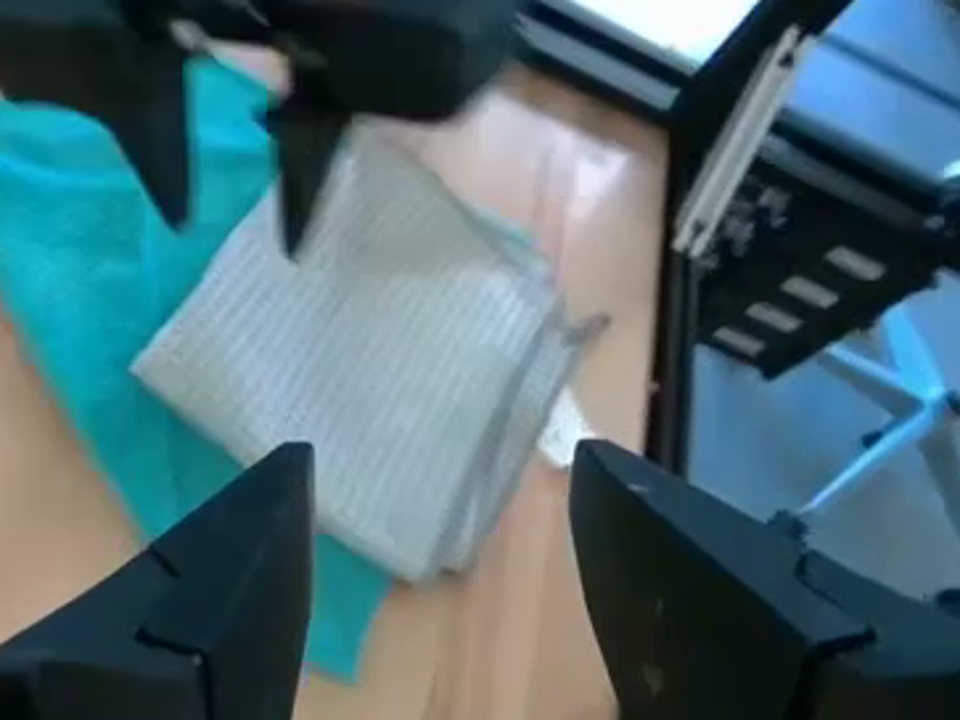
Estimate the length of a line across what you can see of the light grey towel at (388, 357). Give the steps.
Physical size ~ 19.4 cm
Opposite edges: (230, 236), (524, 461)
Apparent size = sqrt((524 - 230)**2 + (461 - 236)**2) = 370 px
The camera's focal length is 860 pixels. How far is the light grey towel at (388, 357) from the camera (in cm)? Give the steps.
Distance = focal length * physical size / apparent size = 860 * 19.4 / 370 = 45.1 cm
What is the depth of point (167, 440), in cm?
39.4
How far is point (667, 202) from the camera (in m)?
0.59
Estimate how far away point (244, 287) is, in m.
0.44
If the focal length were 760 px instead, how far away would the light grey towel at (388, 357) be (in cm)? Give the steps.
Distance = focal length * physical size / apparent size = 760 * 19.4 / 370 = 39.8 cm
